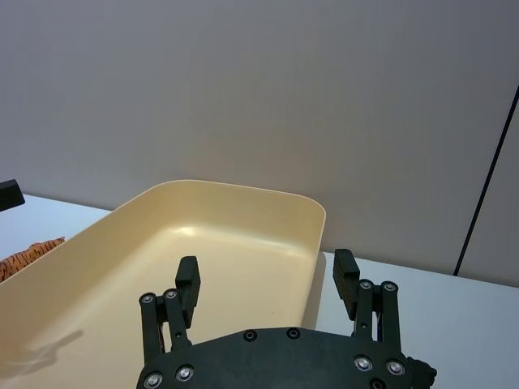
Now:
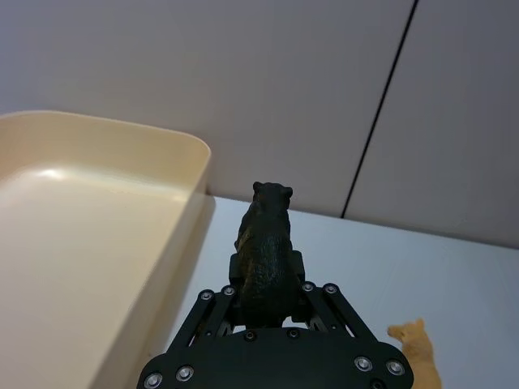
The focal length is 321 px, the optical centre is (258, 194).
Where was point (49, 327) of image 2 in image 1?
hidden
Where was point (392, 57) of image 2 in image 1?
[507, 121]
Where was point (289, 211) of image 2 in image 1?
[400, 267]
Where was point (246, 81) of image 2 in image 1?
[358, 149]
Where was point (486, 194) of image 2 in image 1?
out of view
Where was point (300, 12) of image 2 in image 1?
[411, 90]
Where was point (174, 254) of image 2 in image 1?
[306, 305]
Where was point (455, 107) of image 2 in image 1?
out of view
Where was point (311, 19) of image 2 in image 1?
[421, 95]
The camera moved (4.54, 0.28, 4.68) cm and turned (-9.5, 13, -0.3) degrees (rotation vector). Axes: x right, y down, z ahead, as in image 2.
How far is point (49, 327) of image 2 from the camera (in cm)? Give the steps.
Match in image 1: hidden, so can't triangulate
Depth ≈ 25.6 cm
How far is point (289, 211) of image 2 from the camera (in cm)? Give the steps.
Match in image 1: (400, 267)
Lens distortion: small
Corrected for the turn = (400, 267) rotated by (9.5, -13, 0.3) degrees = (317, 210)
Shift in x = 317 − 289 = 28 px
Pixels from centre = 317 − 258 = 59 px
Depth = (focal length × move right − pixels from centre × move ahead) ÷ shift = (321 × 4.54 − 59 × 4.68) ÷ 28 = (1457.34 − 276.12) ÷ 28 = 1181.22 ÷ 28 = 42.2 cm
